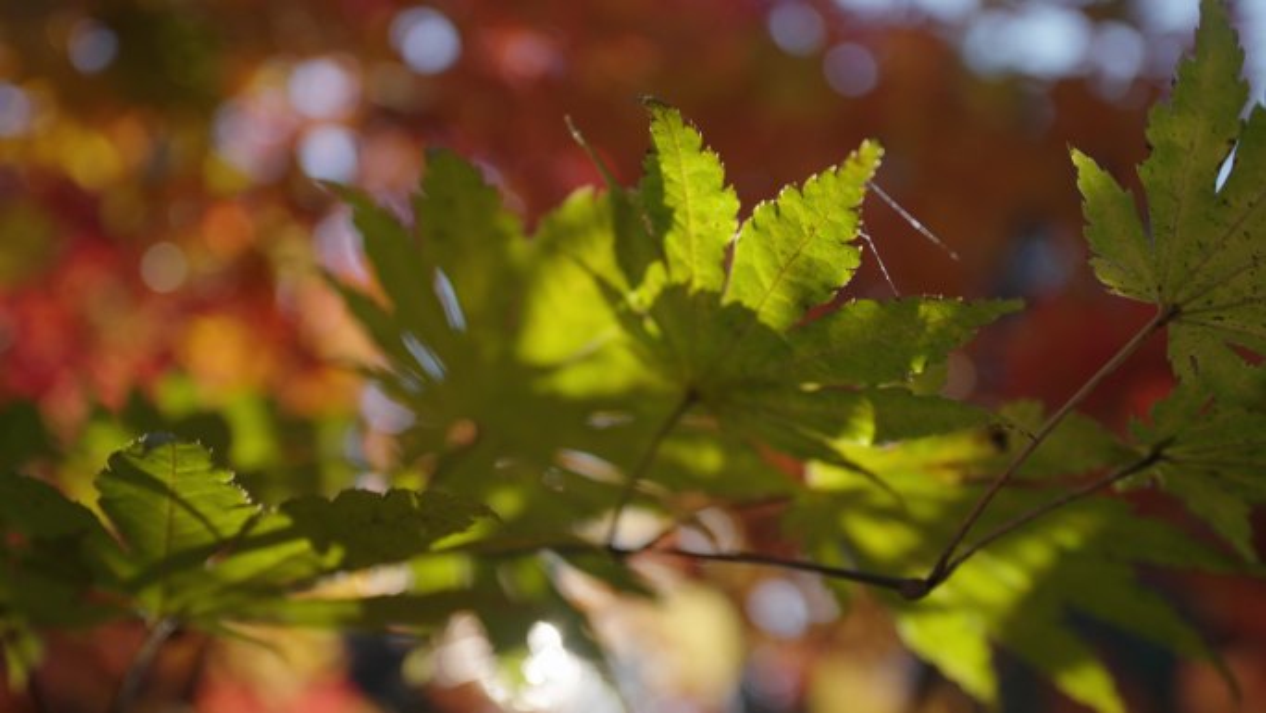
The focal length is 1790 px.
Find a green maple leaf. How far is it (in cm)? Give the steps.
Position in the image: (772, 304)
Endpoints: (639, 189), (943, 430)
Apparent size = sqrt((943 - 639)^2 + (430 - 189)^2) = 388 px
Physical size: about 4.5 cm
Distance = focal length * physical size / apparent size = 1790 * 4.5 / 388 = 20.8 cm
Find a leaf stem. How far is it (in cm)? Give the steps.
Position in the image: (1041, 439)
Endpoints: (926, 580), (1166, 306)
Apparent size = sqrt((1166 - 926)^2 + (580 - 306)^2) = 364 px
Physical size: about 4.2 cm
Distance = focal length * physical size / apparent size = 1790 * 4.2 / 364 = 20.7 cm
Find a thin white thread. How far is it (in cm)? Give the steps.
Position in the image: (911, 219)
Endpoints: (867, 182), (957, 258)
Apparent size = sqrt((957 - 867)^2 + (258 - 182)^2) = 118 px
Physical size: about 1.5 cm
Distance = focal length * physical size / apparent size = 1790 * 1.5 / 118 = 22.8 cm
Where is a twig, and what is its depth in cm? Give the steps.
Position in the image: (781, 563)
Endpoints: (611, 545), (922, 582)
Apparent size = sqrt((922 - 611)^2 + (582 - 545)^2) = 313 px
Physical size: about 3.7 cm
Distance = focal length * physical size / apparent size = 1790 * 3.7 / 313 = 21.2 cm
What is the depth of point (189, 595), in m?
0.231
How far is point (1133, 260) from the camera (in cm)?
20.0
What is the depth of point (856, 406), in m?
0.214
